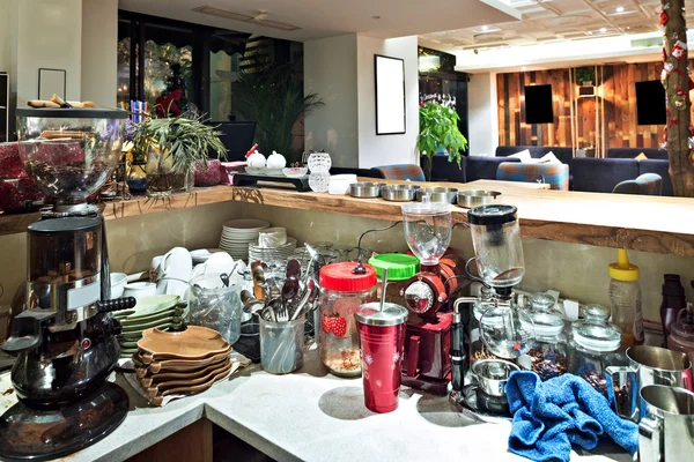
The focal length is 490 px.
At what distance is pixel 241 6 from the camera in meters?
4.20

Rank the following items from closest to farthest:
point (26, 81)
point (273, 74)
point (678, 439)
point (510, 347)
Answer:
point (678, 439), point (510, 347), point (26, 81), point (273, 74)

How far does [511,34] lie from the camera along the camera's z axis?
730 centimetres

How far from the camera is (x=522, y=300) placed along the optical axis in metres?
1.17

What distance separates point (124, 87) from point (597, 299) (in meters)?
4.60

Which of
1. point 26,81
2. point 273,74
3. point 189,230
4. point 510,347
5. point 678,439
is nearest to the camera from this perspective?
point 678,439

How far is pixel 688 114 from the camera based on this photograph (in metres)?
2.19

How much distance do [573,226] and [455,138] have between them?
5878 millimetres

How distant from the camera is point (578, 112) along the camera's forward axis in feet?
32.1

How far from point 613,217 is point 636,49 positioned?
8.90 m

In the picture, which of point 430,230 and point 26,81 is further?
point 26,81

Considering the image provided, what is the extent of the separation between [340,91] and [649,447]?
5290 millimetres

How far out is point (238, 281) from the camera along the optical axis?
1557 millimetres

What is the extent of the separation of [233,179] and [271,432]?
3.53 ft

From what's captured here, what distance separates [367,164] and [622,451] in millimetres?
4947

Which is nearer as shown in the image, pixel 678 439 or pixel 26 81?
pixel 678 439

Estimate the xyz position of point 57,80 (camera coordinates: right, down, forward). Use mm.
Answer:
(-1974, -1028, 3332)

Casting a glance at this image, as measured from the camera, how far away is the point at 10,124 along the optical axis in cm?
331

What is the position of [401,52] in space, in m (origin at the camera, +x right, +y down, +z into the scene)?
(0.69, -2.25, 6.16)

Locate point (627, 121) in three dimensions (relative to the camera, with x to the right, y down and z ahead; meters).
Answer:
(5.41, -2.11, 9.44)

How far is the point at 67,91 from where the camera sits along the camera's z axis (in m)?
3.36

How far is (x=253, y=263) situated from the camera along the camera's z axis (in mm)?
1440

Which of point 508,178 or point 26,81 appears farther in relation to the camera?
point 508,178
